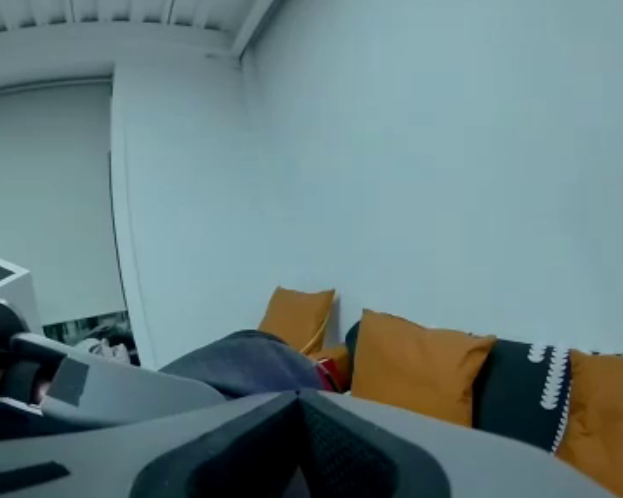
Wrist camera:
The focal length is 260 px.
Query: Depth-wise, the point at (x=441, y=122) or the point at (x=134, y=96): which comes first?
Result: the point at (x=441, y=122)
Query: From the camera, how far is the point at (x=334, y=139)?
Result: 130 cm
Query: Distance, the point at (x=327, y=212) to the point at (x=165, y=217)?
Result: 107 cm
